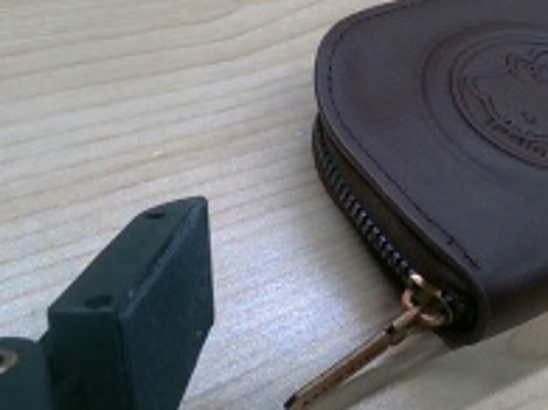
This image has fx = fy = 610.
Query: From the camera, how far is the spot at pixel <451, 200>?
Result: 122 millimeters.
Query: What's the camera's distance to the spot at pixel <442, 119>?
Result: 135 millimeters.
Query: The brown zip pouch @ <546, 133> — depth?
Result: 134 millimeters.
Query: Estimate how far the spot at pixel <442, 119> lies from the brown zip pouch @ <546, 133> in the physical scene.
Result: 25 millimeters.
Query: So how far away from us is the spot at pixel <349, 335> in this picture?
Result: 128 millimeters.
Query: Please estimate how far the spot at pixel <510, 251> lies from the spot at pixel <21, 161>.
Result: 112 millimeters.
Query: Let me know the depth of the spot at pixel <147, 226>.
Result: 90 millimeters.
